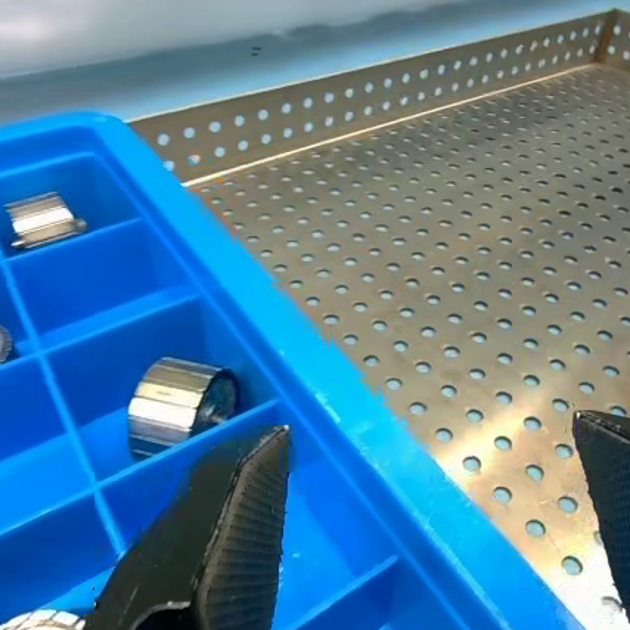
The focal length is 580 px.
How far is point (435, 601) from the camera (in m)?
0.122
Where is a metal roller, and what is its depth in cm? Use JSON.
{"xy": [182, 397], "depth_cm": 16.4}
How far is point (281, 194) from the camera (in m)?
0.345
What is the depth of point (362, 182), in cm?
36.2
